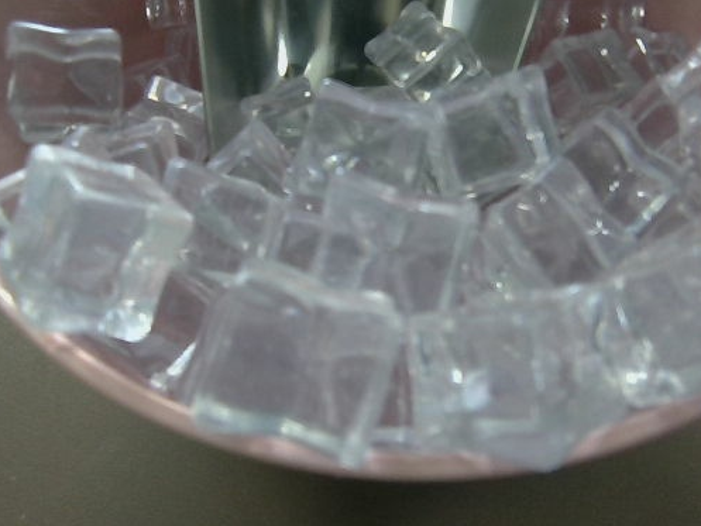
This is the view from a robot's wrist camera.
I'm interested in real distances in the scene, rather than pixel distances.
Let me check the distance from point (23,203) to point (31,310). approx. 1.7 cm
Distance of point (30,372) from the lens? approx. 20.5 cm
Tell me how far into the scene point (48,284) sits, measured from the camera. approx. 10.0 cm
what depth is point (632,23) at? approx. 19.4 cm
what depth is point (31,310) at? approx. 10.0 cm
